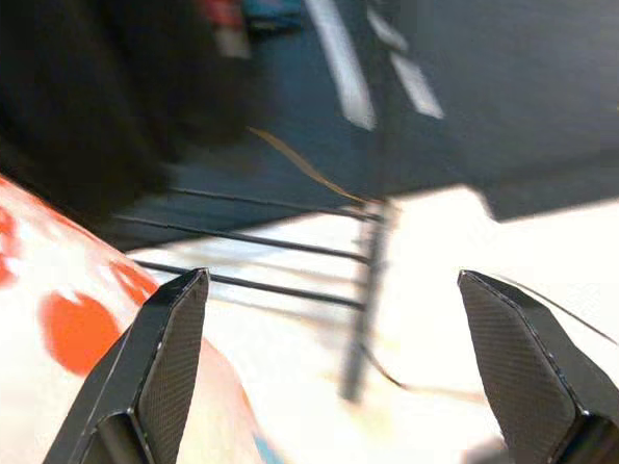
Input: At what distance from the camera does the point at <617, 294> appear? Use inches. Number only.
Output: 34.3
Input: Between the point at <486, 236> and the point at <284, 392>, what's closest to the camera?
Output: point at <284, 392>
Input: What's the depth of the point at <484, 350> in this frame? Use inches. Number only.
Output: 4.0
